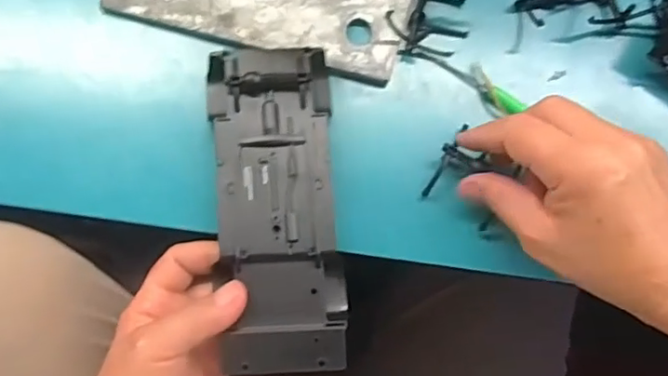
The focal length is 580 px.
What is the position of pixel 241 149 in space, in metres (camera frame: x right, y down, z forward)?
(-0.056, -0.023, 0.345)

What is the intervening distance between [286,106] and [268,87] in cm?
1.5

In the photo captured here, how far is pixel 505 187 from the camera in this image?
1.113 ft

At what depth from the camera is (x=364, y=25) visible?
0.39 metres

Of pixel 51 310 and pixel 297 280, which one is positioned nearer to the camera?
pixel 297 280

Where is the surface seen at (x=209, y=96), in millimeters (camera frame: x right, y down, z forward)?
(-80, -58, 367)

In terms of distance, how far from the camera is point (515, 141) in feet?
1.05

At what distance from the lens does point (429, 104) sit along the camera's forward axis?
0.39 metres

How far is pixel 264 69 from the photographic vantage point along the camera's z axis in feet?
1.18

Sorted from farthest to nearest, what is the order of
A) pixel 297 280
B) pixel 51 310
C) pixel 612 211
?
pixel 51 310 → pixel 297 280 → pixel 612 211

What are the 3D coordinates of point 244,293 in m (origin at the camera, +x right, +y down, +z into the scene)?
(-0.051, 0.060, 0.320)

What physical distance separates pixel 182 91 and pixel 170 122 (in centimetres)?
2.1

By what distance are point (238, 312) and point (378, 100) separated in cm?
16.6

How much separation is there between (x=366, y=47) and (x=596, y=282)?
0.641 ft

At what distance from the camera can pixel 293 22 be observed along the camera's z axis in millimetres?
384

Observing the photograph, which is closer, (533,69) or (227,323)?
(227,323)

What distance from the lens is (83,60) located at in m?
0.37

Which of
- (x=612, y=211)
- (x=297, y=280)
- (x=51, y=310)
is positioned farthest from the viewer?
(x=51, y=310)

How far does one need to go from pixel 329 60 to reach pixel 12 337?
0.910ft

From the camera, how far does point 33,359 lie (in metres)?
0.37

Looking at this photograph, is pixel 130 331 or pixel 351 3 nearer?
pixel 130 331

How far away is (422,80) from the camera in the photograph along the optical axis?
39.6cm

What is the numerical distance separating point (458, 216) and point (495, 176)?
0.124 feet
